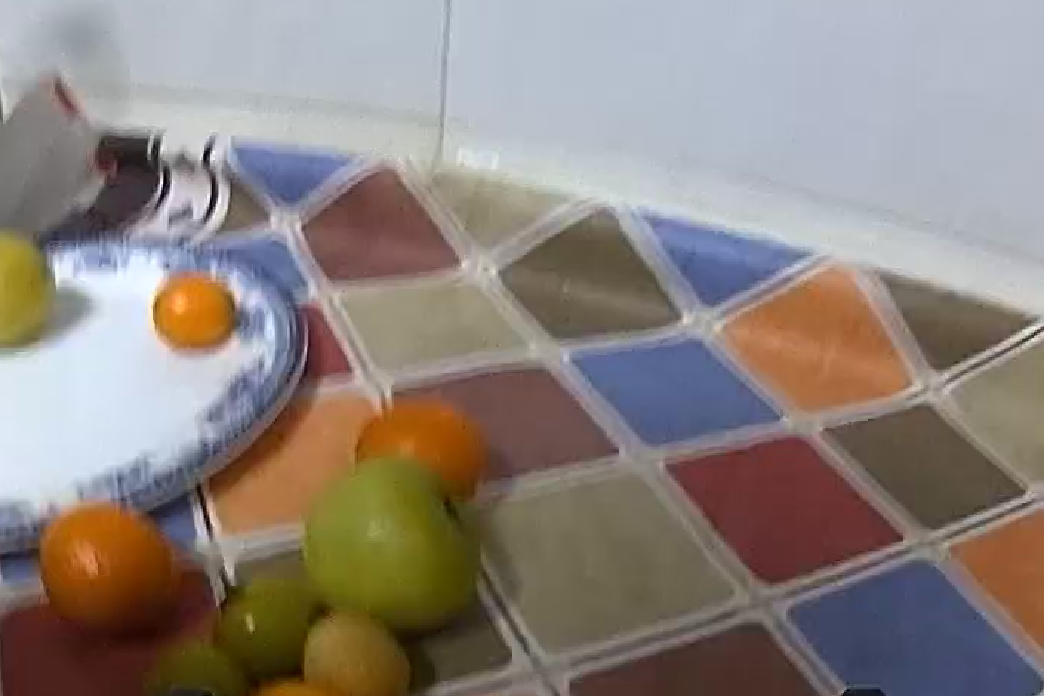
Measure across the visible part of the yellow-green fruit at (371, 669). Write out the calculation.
True size ≈ 2.9 cm
Opposite edges: (310, 631), (408, 692)
Apparent size = sqrt((408 - 310)^2 + (692 - 631)^2) = 115 px
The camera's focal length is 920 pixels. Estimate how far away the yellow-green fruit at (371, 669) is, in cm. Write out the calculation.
Distance from the camera = focal length * true size / apparent size = 920 * 2.9 / 115 = 23.2 cm
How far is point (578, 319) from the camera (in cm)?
40.7
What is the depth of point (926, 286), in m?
0.380
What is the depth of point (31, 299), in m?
0.341
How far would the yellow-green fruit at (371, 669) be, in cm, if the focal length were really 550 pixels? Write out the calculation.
Distance from the camera = focal length * true size / apparent size = 550 * 2.9 / 115 = 13.9 cm
